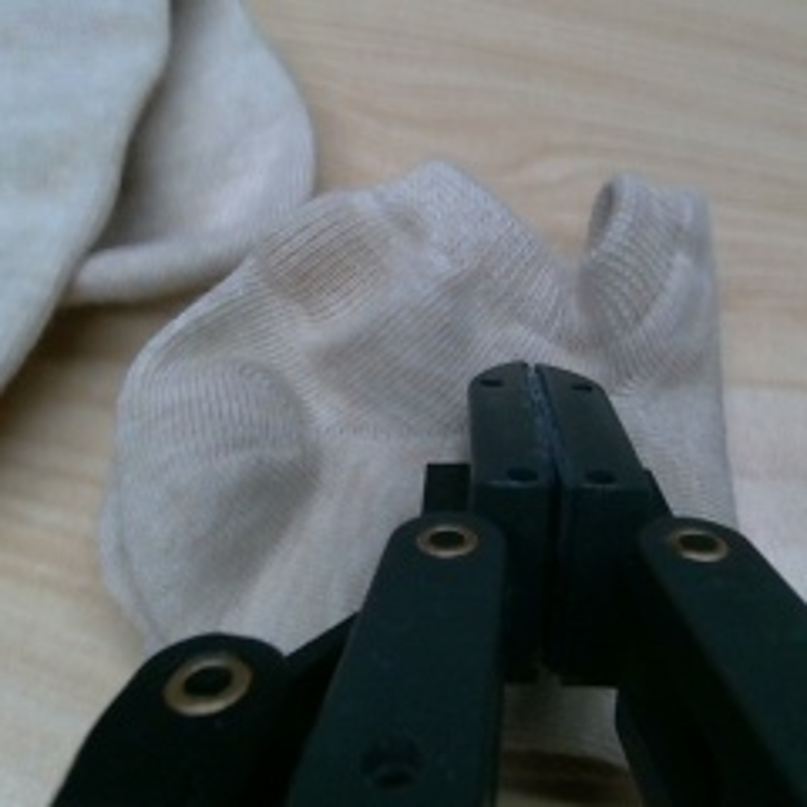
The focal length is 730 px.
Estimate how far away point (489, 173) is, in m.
0.145
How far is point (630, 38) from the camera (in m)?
0.168
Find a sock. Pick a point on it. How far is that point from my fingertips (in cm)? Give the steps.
Where the fingertips would meet: at (527, 445), depth: about 11.2 cm
Sock: at (294, 395), depth: about 10.0 cm
Ahead = object depth - fingertip depth = 10.0 - 11.2 = -1.2 cm
Right of the fingertips: about -3.3 cm
Down from the fingertips: about -0.8 cm
Distance = sqrt(ahead^2 + right^2 + down^2) = sqrt((-1.2)^2 + (-3.3)^2 + (-0.8)^2) = 3.6 cm
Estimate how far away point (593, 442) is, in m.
0.082
